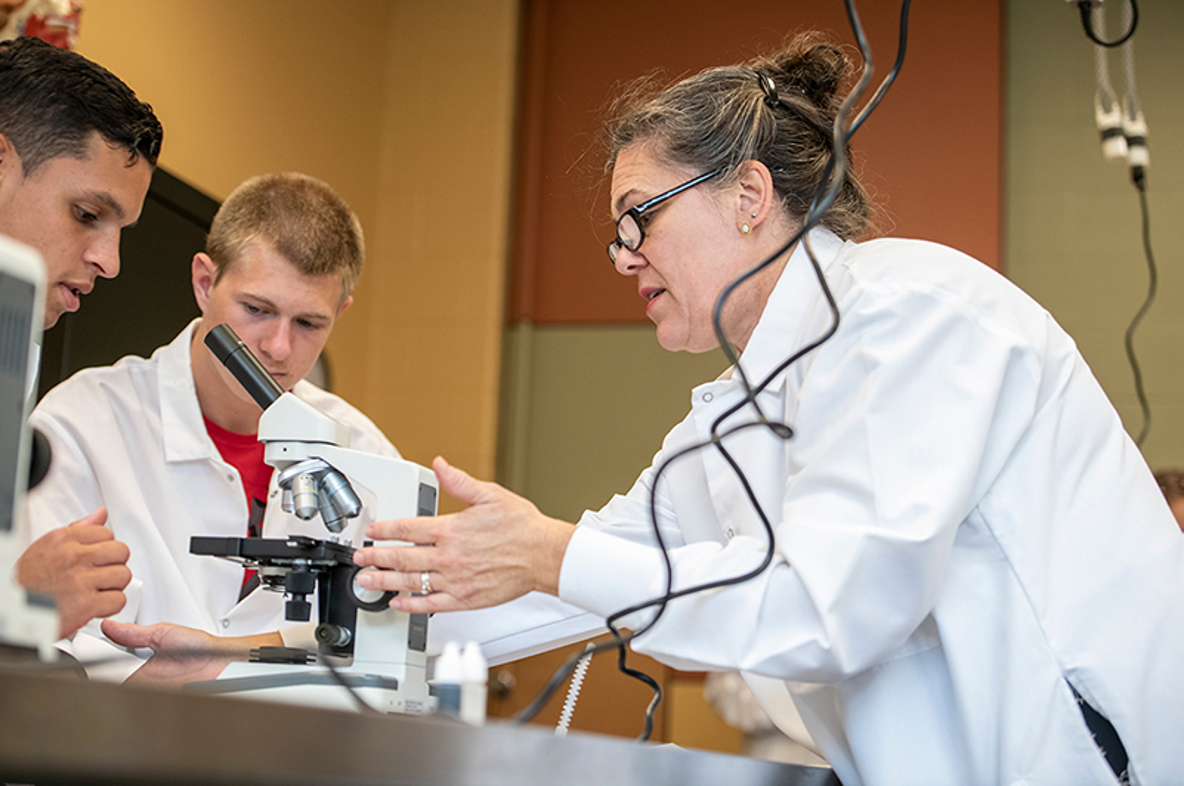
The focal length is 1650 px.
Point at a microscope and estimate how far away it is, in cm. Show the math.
Position in the image: (328, 562)
Endpoints: (228, 325), (352, 706)
Apparent size = √((352 - 228)² + (706 - 325)²) = 401 px
Actual size ≈ 33.4 cm
Depth = focal length · actual size / apparent size = 1650 · 33.4 / 401 = 137.4 cm
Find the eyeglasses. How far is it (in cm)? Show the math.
Position in the image: (634, 217)
Endpoints: (606, 250), (720, 169)
Apparent size = √((720 - 606)² + (250 - 169)²) = 140 px
Actual size ≈ 13.6 cm
Depth = focal length · actual size / apparent size = 1650 · 13.6 / 140 = 160.3 cm
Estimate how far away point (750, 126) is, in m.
1.586
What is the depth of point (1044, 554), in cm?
130.6
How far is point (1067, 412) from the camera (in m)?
1.347
